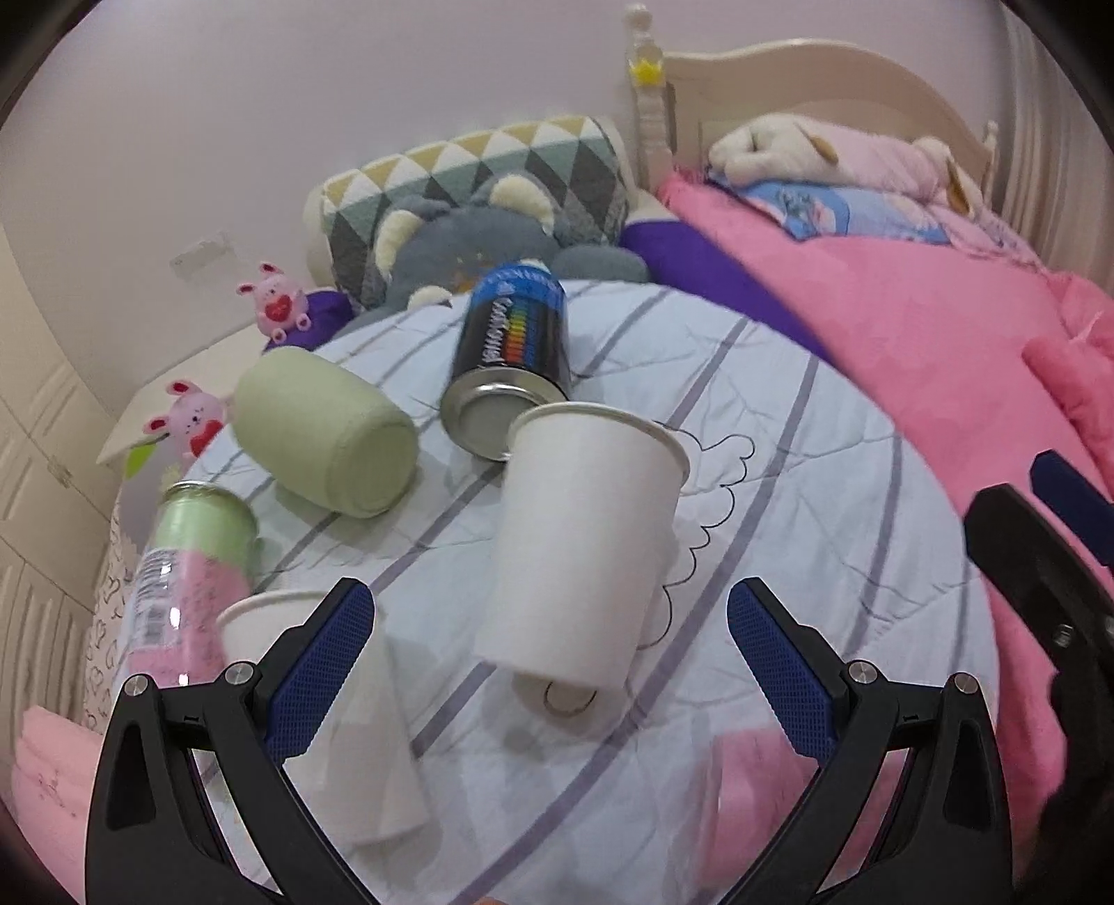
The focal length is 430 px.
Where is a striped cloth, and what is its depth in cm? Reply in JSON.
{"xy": [806, 491], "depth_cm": 18.2}
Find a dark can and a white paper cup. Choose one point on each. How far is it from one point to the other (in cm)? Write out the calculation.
Dark can: at (512, 350), depth ≈ 18.9 cm
White paper cup: at (593, 482), depth ≈ 13.6 cm
Offset in the image plane ≈ 6.4 cm
Depth offset = 18.9 - 13.6 = 5.3 cm
Total distance = sqrt(offset in the image plane^2 + depth offset^2) = sqrt(6.4^2 + 5.3^2) = 8.3 cm
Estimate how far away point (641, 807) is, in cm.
11.2
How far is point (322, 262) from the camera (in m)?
0.80
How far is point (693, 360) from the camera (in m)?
0.25
